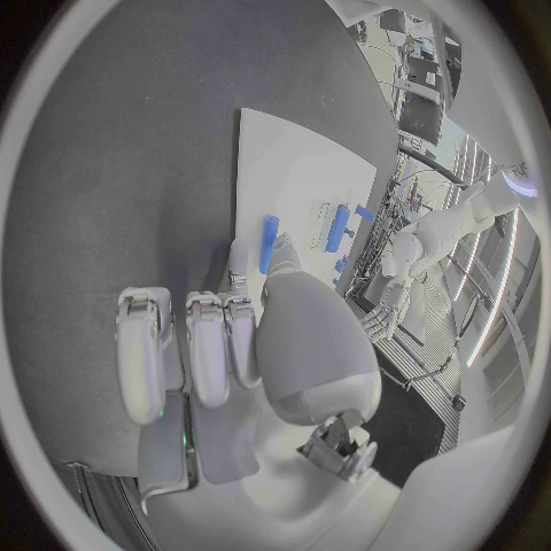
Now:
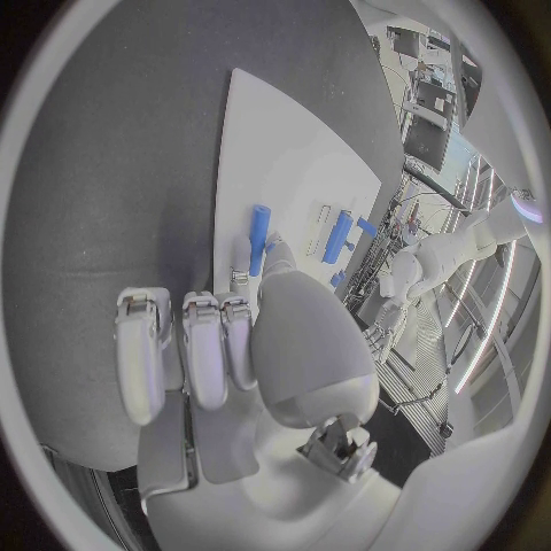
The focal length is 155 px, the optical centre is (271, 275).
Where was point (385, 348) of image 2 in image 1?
[390, 326]
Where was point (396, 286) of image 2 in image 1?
[398, 265]
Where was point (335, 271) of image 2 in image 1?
[339, 258]
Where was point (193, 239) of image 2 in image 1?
[219, 250]
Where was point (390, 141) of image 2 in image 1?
[382, 128]
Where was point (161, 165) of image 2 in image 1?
[190, 197]
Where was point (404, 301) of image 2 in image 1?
[406, 279]
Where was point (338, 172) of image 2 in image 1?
[333, 171]
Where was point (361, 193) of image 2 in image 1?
[357, 183]
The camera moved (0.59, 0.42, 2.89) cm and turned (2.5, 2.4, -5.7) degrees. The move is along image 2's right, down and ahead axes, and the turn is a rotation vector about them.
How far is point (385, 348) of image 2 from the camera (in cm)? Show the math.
Same point in image 1: (390, 326)
Lens distortion: too large to triangulate
Estimated depth ≈ 30.5 cm
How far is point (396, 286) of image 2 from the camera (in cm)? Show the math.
Same point in image 1: (398, 265)
Lens distortion: too large to triangulate
Estimated depth ≈ 31.7 cm
